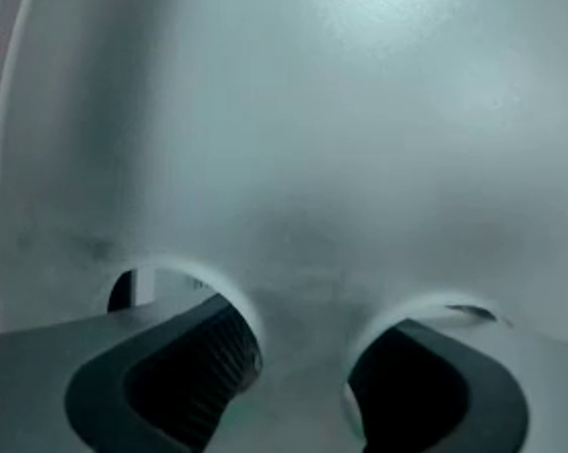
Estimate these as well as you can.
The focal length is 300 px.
(1) What is the depth value of the point at (x=328, y=221) in inches?
Solution: 4.1 in
(2) Tell me how far into the scene the point at (x=340, y=241) sits, measured from the camera. Report lengths in inches.
Solution: 4.2 in
(3) From where this photo was taken, how far away is the point at (x=138, y=263) in inches?
Solution: 4.6 in
